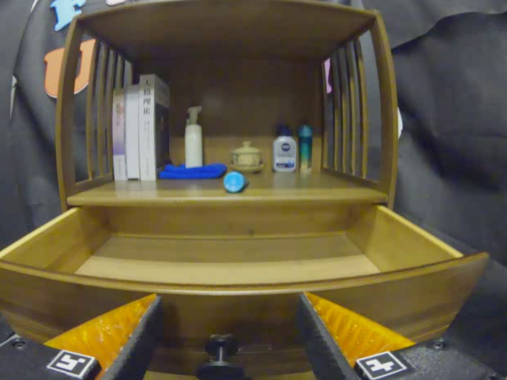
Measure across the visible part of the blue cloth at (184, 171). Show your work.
True size ≈ 15.1 cm
Edge pixels: (160, 171), (225, 171)
Size in pixels = 225 − 160 = 65 px
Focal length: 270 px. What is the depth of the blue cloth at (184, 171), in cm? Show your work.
Distance = focal length × true size ÷ size in pixels = 270 × 15.1 ÷ 65 = 62.7 cm
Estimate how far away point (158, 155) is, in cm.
60.5
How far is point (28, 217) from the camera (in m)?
0.942
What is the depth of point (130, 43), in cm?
49.3
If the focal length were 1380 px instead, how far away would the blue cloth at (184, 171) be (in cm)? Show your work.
Distance = focal length × true size ÷ size in pixels = 1380 × 15.1 ÷ 65 = 320.6 cm
